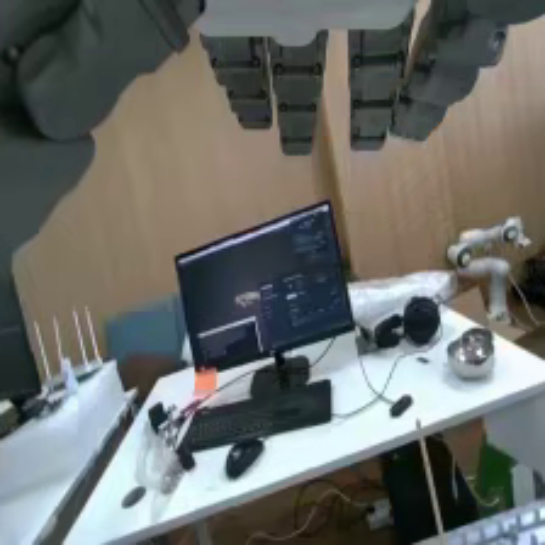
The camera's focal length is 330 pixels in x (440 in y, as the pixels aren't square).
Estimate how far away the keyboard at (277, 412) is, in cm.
97.6
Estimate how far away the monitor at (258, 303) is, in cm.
110.5
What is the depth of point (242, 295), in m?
1.121
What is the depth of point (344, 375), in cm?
104.6
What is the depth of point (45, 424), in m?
1.025
